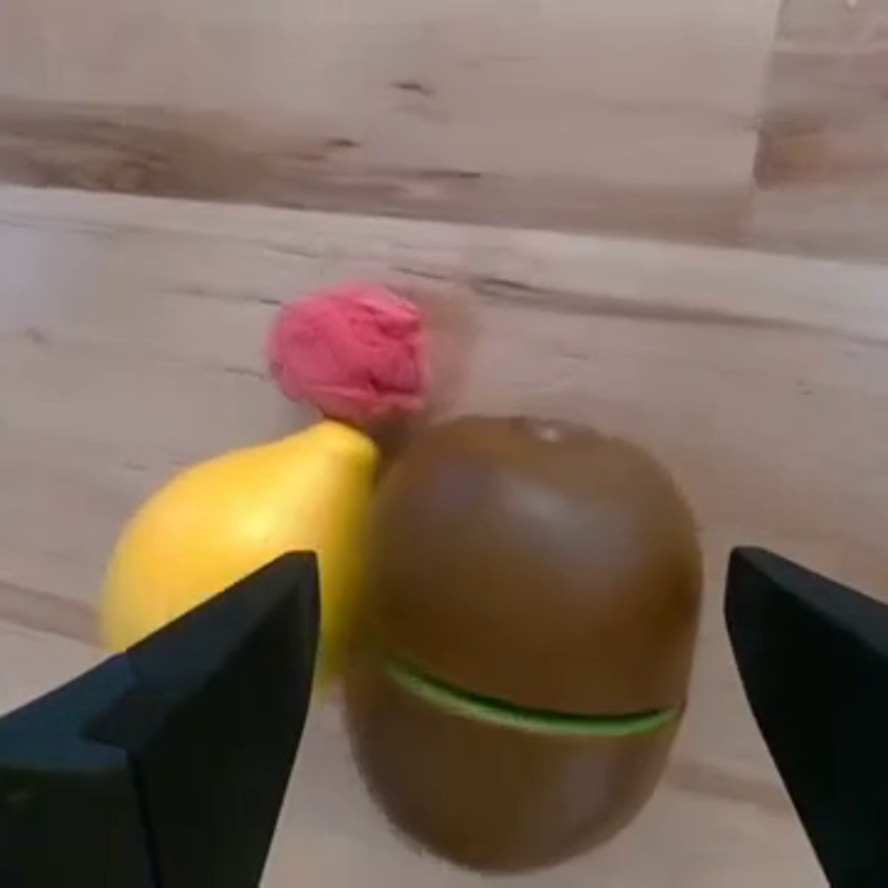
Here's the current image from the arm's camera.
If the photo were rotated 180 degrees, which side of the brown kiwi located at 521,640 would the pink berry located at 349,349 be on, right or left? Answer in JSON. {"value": "right"}
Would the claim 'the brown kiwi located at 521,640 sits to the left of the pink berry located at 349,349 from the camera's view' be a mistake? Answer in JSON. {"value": "yes"}
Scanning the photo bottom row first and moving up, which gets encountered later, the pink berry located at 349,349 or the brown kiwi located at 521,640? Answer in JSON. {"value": "the pink berry"}
